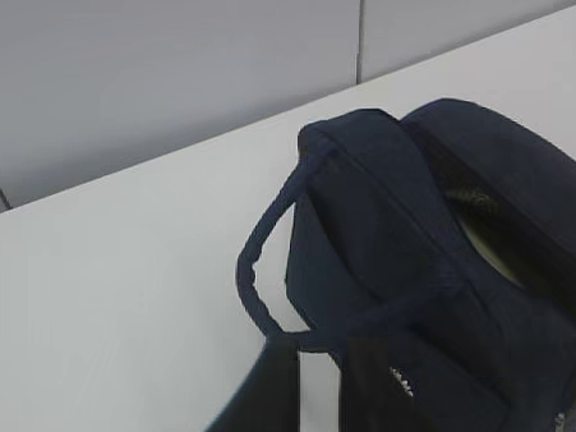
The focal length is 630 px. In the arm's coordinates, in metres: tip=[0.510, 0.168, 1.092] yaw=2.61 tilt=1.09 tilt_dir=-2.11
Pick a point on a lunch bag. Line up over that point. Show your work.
Lunch bag: pixel (474, 251)
Spot straight below the gripper: below the image
Gap right in the image ~ 0.078 m
Gap up in the image ~ 0.132 m
Image right, in the arm's axes = (cos(yaw), sin(yaw)) = (cos(2.61), sin(2.61)) = (-0.862, 0.507)
Image up, in the arm's axes = (-sin(yaw), cos(yaw)) = (-0.507, -0.862)
Move = gap right * image right + gap up * image up = 0.078 * (-0.862, 0.507) + 0.132 * (-0.507, -0.862) = (-0.134, -0.074) m
Target = tip + move = (0.510, 0.168) + (-0.134, -0.074) = (0.376, 0.094) m
Length of the move = sqrt((-0.134)**2 + (-0.074)**2) = 0.153 m
Already lined up (within 0.02 m)? 0.153 >= 0.02, so no
